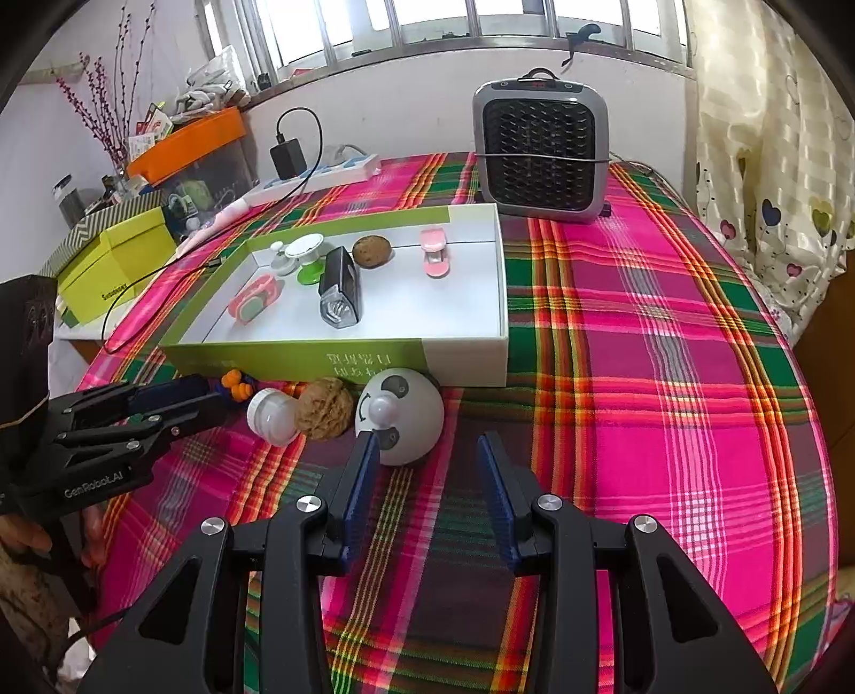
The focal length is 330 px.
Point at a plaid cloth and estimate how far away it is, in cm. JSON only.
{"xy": [657, 391], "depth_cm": 14.2}
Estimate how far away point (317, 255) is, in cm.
24.6
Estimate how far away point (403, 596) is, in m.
0.10
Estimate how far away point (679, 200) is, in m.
0.29
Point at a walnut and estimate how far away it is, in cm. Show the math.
Pixel: (325, 405)
Endpoints: (322, 439), (328, 377)
Apparent span = sqrt((328 - 322)^2 + (439 - 377)^2) = 62 px
Real span: about 3.0 cm
Distance from the camera = focal length * real span / apparent span = 330 * 3.0 / 62 = 16.0 cm
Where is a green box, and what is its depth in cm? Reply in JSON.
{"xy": [447, 326], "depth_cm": 19.5}
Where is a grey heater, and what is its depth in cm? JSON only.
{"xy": [541, 131], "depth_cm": 20.4}
